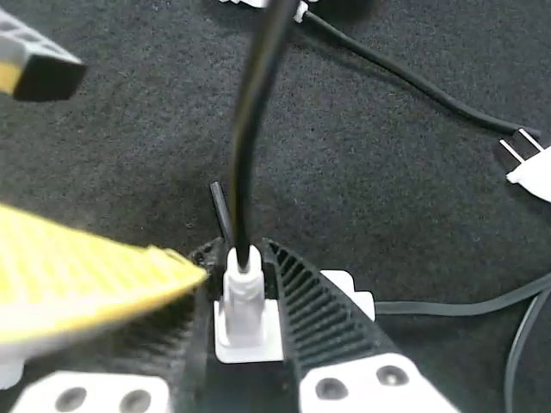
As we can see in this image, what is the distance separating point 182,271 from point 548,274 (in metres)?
0.163

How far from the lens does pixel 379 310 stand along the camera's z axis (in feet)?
0.518

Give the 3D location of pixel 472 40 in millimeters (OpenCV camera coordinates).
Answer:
(106, -84, 206)

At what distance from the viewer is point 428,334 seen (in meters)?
0.157

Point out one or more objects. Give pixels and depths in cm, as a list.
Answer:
- white plug (245, 311): 12.2 cm

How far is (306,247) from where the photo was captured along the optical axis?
164mm

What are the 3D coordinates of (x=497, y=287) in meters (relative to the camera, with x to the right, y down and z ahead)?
(0.095, 0.037, 0.165)

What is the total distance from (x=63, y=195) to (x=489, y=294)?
0.596 ft

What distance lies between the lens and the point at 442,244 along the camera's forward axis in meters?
0.169

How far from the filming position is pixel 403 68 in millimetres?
192

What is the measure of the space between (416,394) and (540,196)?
145 mm

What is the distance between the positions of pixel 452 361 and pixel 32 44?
17.4 cm

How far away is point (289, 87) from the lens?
0.187 metres

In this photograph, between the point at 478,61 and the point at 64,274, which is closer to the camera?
the point at 64,274

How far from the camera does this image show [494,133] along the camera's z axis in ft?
0.619

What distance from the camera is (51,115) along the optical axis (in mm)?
173

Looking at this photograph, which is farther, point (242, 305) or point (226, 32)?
point (226, 32)

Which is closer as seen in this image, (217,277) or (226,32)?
(217,277)
